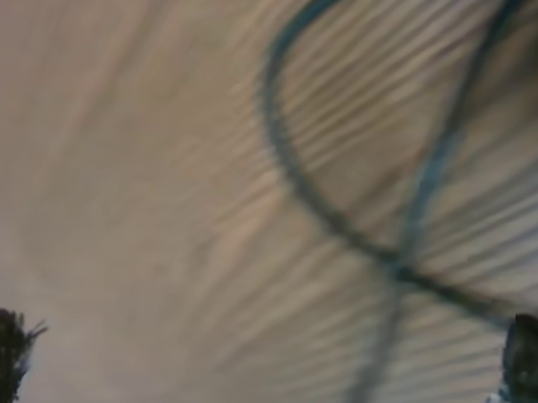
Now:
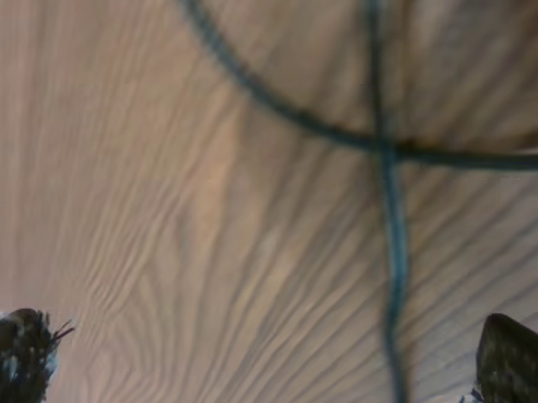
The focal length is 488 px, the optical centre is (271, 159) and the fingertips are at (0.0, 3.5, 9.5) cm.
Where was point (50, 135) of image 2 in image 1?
[102, 141]
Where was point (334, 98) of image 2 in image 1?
[369, 213]
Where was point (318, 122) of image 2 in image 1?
[345, 226]
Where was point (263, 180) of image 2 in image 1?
[283, 246]
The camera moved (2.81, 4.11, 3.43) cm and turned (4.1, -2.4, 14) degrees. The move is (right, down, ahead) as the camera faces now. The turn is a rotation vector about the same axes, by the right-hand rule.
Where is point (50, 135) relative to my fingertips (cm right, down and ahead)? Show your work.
Same point in image 1: (102, 141)
Lens distortion: small
Without the rotation = (102, 141) rotated by (-4.1, 2.4, -14) degrees = (129, 214)
Disparity in x = 129 − 50 = 79 px
Pixels from centre = 129 − 271 = -142 px
Depth = (focal length × move right − pixels from centre × move ahead) ÷ disparity = (488 × 2.81 − (-142) × 3.43) ÷ 79 = (1371.28 − (-487.06)) ÷ 79 = 1858.34 ÷ 79 = 23.5 cm
Right of the camera = (x − centre x) × depth ÷ focal length = (50 − 271) × 23.5 ÷ 488 = -10.6 cm
Down from the camera = (y − centre y) × depth ÷ focal length = (135 − 159) × 23.5 ÷ 488 = -1.2 cm
Offset = (right, down, depth) − fingertips = (-10.6, -1.2, 23.5) − (0.0, 3.5, 9.5) = (-10.6, -4.7, 14.0) cm
If I closed now, would that point be between the fingertips? no
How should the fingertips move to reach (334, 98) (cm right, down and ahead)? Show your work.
Same point in image 1: (369, 213)
Lens distortion: small
Without the rotation = (369, 213) rotated by (-4.1, 2.4, -14) degrees = (406, 221)
Disparity in y = 221 − 98 = 123 px
Pixels from centre = 221 − 159 = 62 px
Depth = (focal length × move down − pixels from centre × move ahead) ÷ disparity = (488 × 4.11 − 62 × 3.43) ÷ 123 = (2005.68 − 212.66) ÷ 123 = 1793.02 ÷ 123 = 14.6 cm
Right of the camera = (x − centre x) × depth ÷ focal length = (334 − 271) × 14.6 ÷ 488 = 1.9 cm
Down from the camera = (y − centre y) × depth ÷ focal length = (98 − 159) × 14.6 ÷ 488 = -1.8 cm
Offset = (right, down, depth) − fingertips = (1.9, -1.8, 14.6) − (0.0, 3.5, 9.5) = (1.9, -5.3, 5.1) cm
If I closed now, would that point be between the fingertips? no
